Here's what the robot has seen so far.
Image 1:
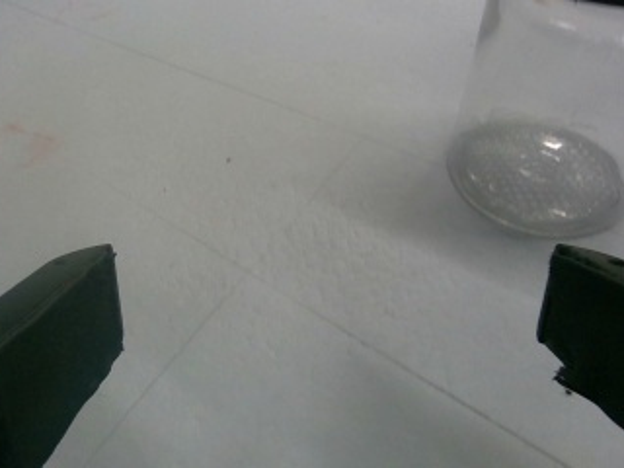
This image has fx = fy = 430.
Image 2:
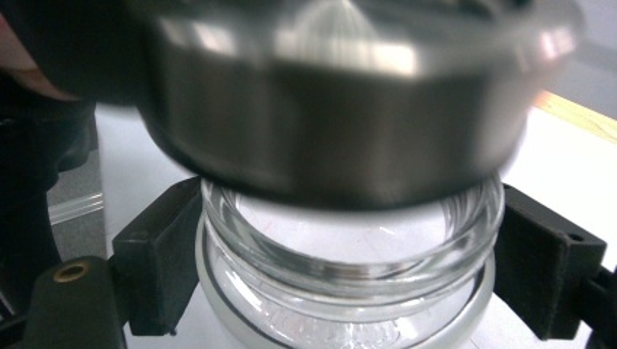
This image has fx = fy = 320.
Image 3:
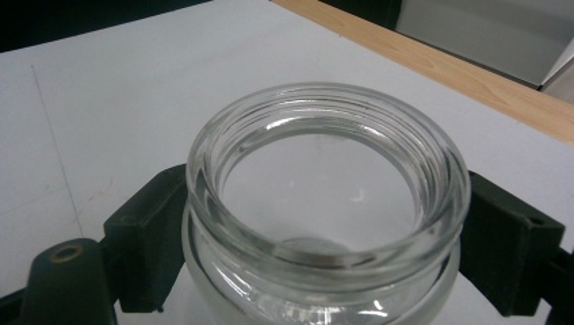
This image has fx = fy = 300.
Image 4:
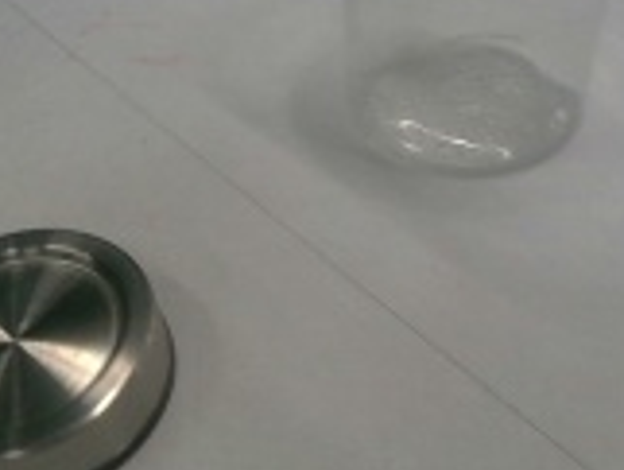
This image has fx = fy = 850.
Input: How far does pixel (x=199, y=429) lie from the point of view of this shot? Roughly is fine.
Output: Approx. 8 inches.
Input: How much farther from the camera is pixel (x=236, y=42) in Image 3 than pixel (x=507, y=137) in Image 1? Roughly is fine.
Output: 5 inches.
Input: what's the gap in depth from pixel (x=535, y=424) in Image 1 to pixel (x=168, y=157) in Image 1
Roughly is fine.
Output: Approx. 3 inches.
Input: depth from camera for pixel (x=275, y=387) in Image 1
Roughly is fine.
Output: Approx. 6 inches.
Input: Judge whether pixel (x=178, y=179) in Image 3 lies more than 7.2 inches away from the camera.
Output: No.
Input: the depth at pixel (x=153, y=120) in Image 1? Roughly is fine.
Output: Approx. 9 inches.
